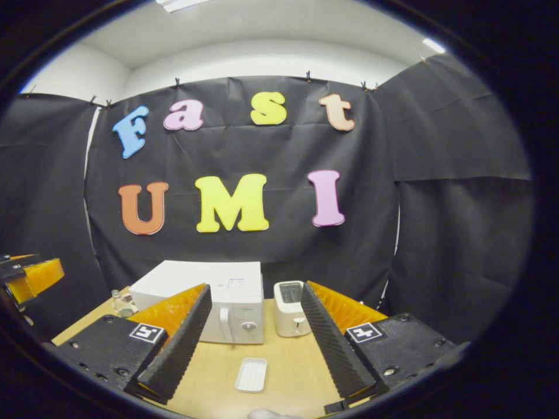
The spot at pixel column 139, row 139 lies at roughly 73.5 cm from the camera.
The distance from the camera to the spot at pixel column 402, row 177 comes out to 83.4 cm.
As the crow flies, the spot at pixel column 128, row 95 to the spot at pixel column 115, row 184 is 73.4 cm.
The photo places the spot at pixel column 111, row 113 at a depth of 65.4 cm.
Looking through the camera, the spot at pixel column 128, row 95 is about 68.7 cm away.
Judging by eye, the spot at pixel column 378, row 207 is 90.2 cm from the camera.
